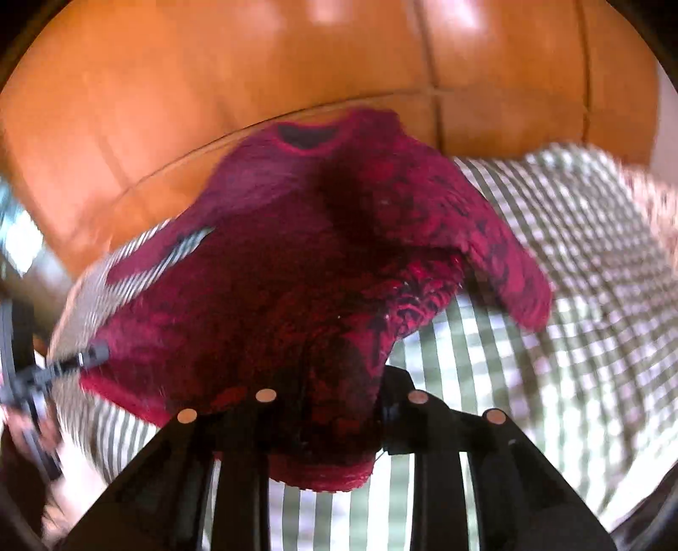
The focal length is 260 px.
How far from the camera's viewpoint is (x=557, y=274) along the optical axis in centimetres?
22.9

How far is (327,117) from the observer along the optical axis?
0.416 metres

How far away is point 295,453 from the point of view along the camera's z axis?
7.0cm

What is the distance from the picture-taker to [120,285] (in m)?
0.458

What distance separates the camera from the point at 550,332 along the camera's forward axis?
188mm

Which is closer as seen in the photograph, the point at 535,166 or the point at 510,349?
the point at 510,349

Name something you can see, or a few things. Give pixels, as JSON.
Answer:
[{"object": "sweater", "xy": [297, 263]}, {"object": "checked cloth", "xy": [551, 297]}]

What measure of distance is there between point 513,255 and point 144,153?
732 millimetres

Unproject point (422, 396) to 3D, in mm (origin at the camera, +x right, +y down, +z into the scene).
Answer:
(28, 38, 78)

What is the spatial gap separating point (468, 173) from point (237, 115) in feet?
1.455

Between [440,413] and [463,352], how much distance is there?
161 mm

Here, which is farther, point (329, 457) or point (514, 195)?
point (514, 195)

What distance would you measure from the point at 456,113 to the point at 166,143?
619 mm

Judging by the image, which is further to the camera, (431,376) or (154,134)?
(154,134)

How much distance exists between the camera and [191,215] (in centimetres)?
42.1

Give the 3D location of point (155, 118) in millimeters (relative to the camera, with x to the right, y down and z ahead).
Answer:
(-404, -366, 385)

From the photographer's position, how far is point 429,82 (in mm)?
341

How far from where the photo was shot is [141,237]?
22.39 inches
